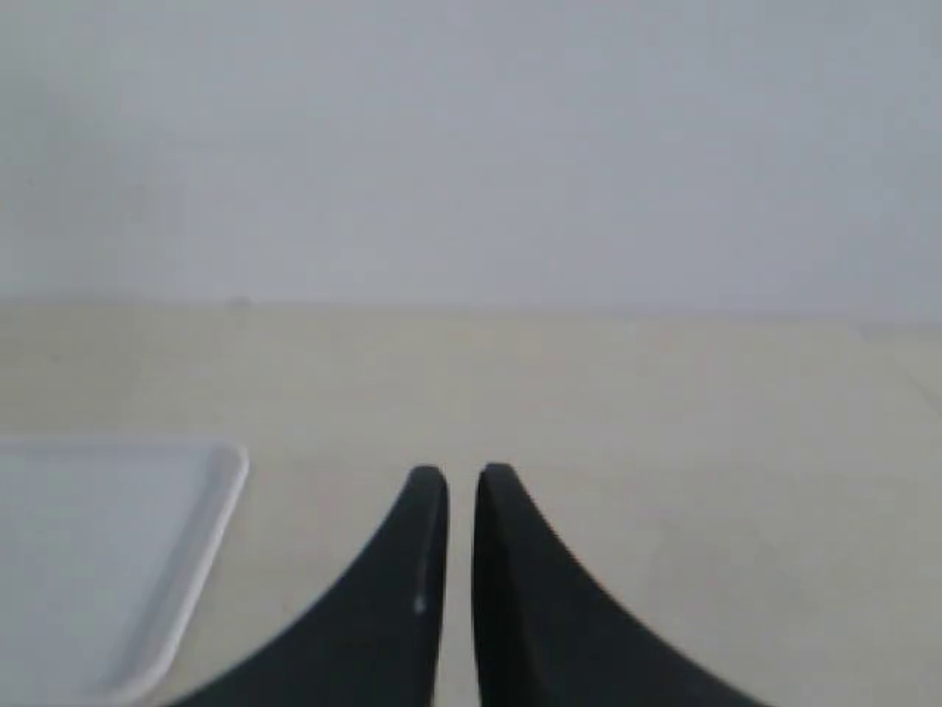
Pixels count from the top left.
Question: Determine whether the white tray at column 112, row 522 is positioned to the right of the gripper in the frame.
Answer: No

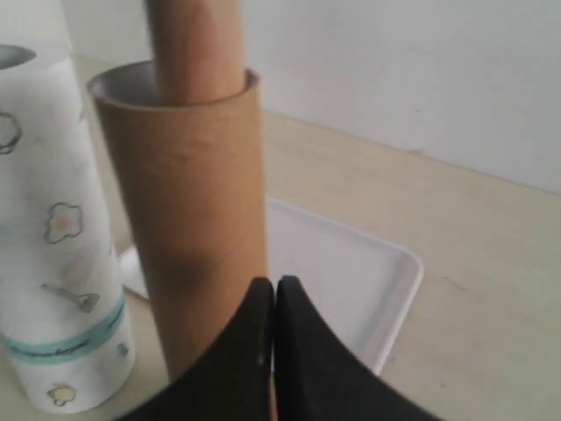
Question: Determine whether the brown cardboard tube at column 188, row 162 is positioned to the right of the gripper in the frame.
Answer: No

